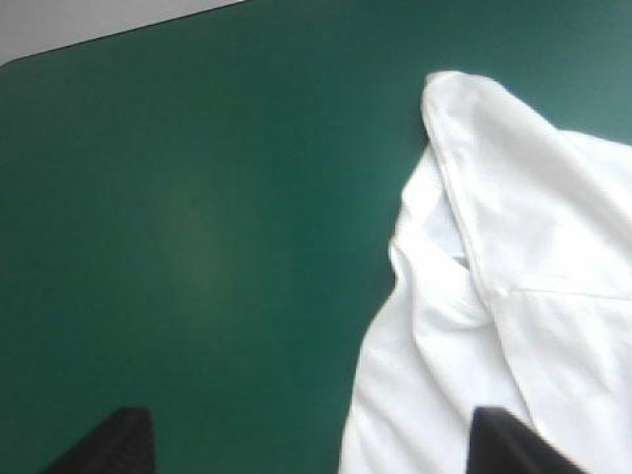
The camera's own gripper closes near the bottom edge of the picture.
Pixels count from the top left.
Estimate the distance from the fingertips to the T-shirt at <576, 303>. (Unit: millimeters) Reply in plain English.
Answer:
The gap between the jaw tips and the T-shirt at <576, 303> is about 304 mm.
